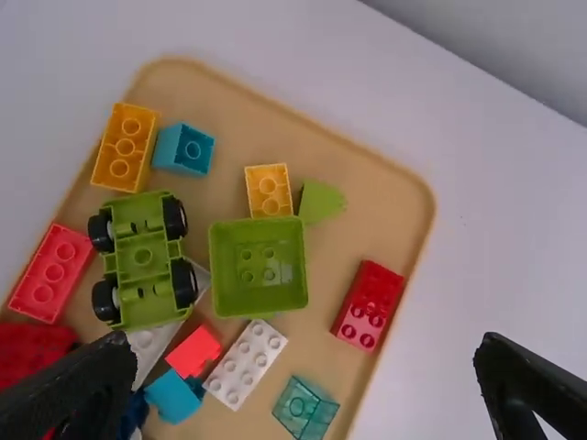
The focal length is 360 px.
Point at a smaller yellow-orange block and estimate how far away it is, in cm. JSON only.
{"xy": [270, 192], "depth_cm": 27.3}
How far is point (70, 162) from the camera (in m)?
0.28
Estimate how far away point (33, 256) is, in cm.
25.4
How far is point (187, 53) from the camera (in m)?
0.30
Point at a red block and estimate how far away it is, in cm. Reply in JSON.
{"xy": [367, 306], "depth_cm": 27.4}
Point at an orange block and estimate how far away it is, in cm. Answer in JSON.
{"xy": [126, 147], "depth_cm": 26.4}
